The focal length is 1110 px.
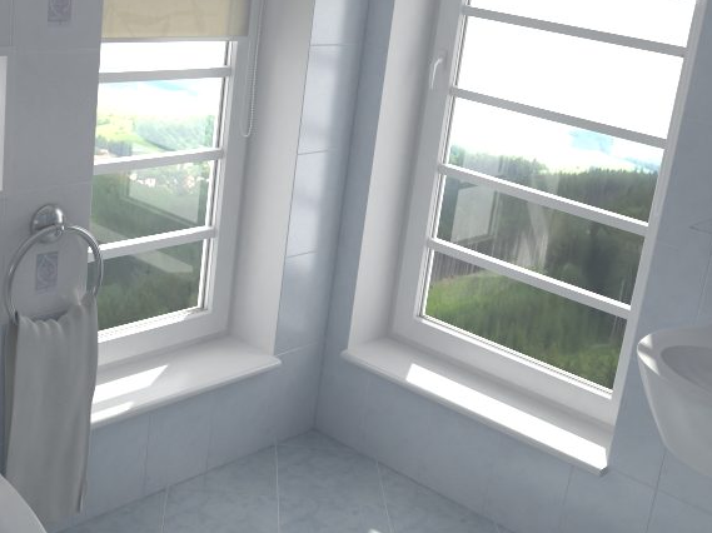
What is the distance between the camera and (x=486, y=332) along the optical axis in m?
3.58

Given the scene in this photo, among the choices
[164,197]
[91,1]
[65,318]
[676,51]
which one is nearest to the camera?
[91,1]

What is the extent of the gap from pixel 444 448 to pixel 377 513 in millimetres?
303

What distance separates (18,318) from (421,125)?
4.97ft

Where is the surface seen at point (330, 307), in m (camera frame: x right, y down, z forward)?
(-0.08, 0.14, 3.72)

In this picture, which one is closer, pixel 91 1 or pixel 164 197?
pixel 91 1

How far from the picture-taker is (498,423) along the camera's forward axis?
332 cm

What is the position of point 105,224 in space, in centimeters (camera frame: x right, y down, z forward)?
(-71, -12, 313)

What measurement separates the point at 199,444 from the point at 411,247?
948mm

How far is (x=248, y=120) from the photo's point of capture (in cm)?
346

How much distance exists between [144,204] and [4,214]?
25.4 inches

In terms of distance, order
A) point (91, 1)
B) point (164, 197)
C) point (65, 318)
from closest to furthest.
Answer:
point (91, 1) → point (65, 318) → point (164, 197)

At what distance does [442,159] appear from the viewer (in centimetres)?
358

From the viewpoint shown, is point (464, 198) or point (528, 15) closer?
point (528, 15)

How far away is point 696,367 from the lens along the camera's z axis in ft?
8.86

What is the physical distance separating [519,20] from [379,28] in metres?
0.43

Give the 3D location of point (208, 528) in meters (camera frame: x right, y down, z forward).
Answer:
(-0.42, 0.75, 3.19)

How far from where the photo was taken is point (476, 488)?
136 inches

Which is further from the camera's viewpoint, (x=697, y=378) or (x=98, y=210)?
(x=98, y=210)

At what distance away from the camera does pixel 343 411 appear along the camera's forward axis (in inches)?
148

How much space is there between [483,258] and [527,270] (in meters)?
0.16

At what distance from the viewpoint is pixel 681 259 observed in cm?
290

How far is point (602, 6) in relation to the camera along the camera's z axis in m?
3.14
